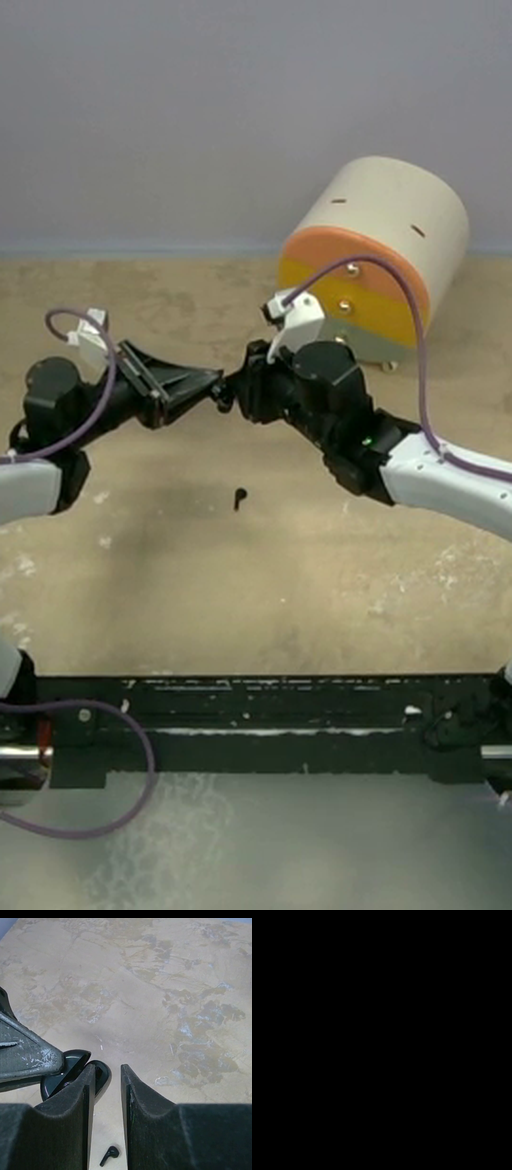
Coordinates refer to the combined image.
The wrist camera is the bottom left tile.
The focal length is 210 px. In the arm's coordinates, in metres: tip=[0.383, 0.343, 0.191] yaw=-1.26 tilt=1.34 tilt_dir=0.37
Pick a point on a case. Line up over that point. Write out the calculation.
Case: at (103, 1076)
Going straight down, the gripper lands at: (108, 1068)
Error right in the image ≈ -0.003 m
Error up in the image ≈ -0.006 m
Image right, in the arm's axes = (cos(yaw), sin(yaw)) = (cos(-1.26), sin(-1.26)) = (0.306, -0.952)
Image up, in the arm's axes = (-sin(yaw), cos(yaw)) = (0.952, 0.306)
Move = error right · image right + error up · image up = -0.003 · (0.306, -0.952) + (-0.006) · (0.952, 0.306) = (-0.007, 0.001) m
Goal = tip + move = (0.383, 0.343) + (-0.007, 0.001) = (0.376, 0.344) m
Length of the move = √((-0.007)² + 0.001²) = 0.007 m
Lined up already (within 0.02 m)? 0.007 < 0.02, so yes
